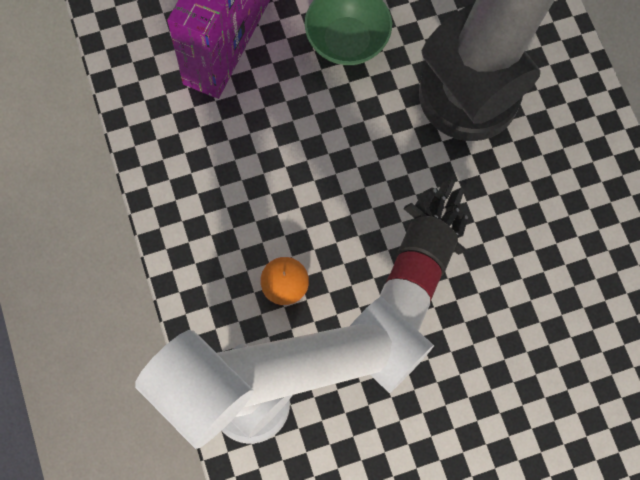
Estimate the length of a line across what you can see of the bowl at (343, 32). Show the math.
Physical size ≈ 11.3 cm
Edge pixels: (306, 32), (390, 32)
Size in pixels = 390 − 306 = 84 px
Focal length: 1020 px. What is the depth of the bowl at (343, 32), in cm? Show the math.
Distance = focal length × physical size ÷ size in pixels = 1020 × 11.3 ÷ 84 = 137.2 cm
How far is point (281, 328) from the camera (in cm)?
127.3
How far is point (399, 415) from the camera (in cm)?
124.3
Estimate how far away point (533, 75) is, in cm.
125.9
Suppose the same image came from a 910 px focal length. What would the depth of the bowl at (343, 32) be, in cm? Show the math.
Distance = focal length × physical size ÷ size in pixels = 910 × 11.3 ÷ 84 = 122.4 cm
